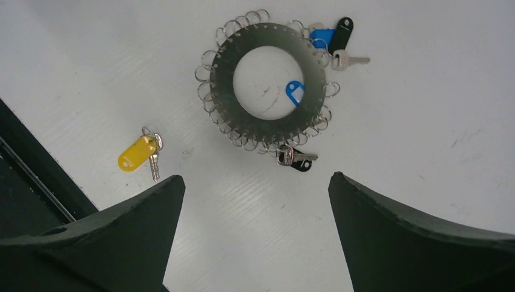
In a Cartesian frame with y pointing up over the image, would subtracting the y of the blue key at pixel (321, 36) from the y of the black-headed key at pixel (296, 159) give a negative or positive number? Negative
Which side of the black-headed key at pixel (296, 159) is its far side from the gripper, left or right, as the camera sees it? Right
